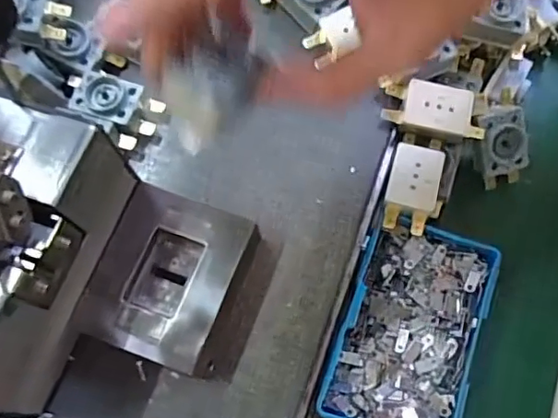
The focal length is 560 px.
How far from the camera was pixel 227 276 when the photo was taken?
0.279 m

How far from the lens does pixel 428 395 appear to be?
0.949 feet

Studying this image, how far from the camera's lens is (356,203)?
0.313 m

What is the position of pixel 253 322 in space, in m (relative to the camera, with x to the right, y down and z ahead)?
(-0.013, 0.060, 0.293)

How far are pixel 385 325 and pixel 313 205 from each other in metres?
0.078

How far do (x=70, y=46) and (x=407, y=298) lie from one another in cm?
24.4

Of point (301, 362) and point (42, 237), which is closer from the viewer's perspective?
point (42, 237)

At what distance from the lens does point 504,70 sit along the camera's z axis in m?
0.343

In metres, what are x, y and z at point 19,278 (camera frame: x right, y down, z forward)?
(-0.103, 0.028, 0.227)

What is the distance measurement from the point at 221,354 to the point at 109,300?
2.45 inches

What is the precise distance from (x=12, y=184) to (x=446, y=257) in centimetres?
22.0

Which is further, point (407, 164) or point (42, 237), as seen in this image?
point (407, 164)

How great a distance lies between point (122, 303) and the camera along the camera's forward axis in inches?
10.87

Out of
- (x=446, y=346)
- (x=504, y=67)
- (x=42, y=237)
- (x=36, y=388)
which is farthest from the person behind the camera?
(x=504, y=67)

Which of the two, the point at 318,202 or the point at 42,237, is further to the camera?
the point at 318,202

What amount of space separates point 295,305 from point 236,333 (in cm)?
3.4

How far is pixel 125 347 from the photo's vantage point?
26.7 centimetres

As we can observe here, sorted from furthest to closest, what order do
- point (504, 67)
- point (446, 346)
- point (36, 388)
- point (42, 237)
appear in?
point (504, 67) → point (446, 346) → point (36, 388) → point (42, 237)

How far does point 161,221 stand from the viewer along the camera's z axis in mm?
286

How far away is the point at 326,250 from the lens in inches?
11.92

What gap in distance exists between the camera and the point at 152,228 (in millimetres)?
286

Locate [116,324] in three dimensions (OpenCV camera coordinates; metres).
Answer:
(-0.078, 0.056, 0.272)

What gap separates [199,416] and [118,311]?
0.066 metres
